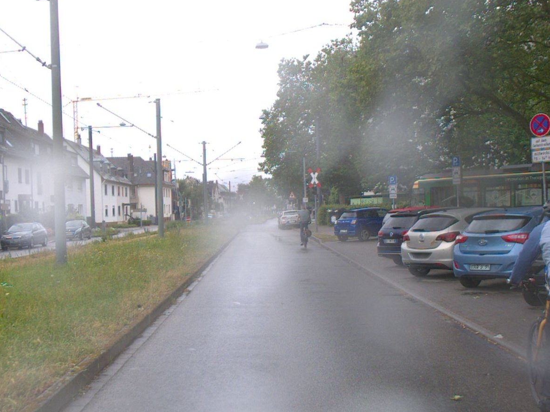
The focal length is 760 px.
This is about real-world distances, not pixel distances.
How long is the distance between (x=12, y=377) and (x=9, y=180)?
60999mm

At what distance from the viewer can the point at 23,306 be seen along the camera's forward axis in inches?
378

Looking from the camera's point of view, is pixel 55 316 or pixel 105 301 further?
pixel 105 301

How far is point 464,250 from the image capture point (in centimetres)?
1450

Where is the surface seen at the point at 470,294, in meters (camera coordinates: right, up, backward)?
(3.49, -1.51, -13.68)

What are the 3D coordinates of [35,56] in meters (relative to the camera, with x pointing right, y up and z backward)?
(-6.27, 3.74, -19.55)

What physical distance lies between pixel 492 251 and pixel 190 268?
777 cm

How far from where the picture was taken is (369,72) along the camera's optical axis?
29.6 meters

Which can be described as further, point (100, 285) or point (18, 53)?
point (18, 53)

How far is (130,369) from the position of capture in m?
7.55

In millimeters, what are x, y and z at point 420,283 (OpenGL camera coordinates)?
(3126, -1587, -16425)

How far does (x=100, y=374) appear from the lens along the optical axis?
723cm

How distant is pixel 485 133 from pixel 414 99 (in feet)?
43.7

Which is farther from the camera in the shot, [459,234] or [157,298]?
[459,234]

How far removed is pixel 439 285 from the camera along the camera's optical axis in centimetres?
1556

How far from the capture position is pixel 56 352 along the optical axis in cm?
740

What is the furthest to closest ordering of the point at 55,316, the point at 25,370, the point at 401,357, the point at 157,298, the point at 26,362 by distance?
the point at 157,298, the point at 55,316, the point at 401,357, the point at 26,362, the point at 25,370

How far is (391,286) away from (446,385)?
9.03m

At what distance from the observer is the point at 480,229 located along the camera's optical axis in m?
14.6

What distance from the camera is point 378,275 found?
62.3 feet

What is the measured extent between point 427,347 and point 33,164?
217 feet

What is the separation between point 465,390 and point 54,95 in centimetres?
1534

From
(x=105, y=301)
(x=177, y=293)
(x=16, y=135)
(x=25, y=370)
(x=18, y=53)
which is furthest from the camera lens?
(x=16, y=135)
